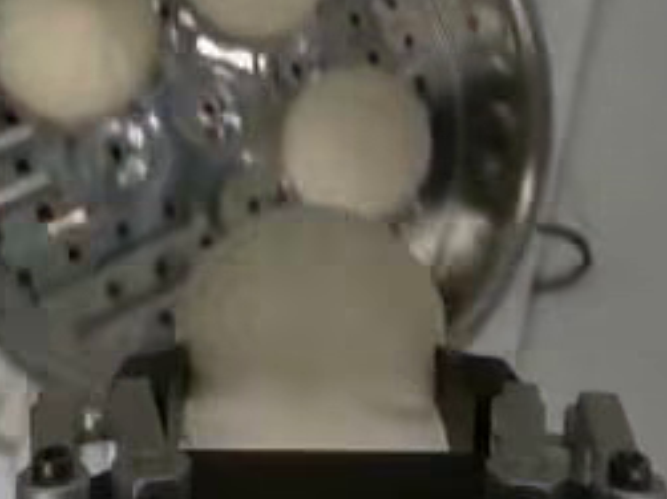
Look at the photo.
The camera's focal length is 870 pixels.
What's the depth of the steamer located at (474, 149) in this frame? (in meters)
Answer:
0.428 meters
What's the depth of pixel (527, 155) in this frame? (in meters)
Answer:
0.405 meters
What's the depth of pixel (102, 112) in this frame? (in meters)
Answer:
0.370 meters
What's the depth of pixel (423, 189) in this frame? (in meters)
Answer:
0.441 meters
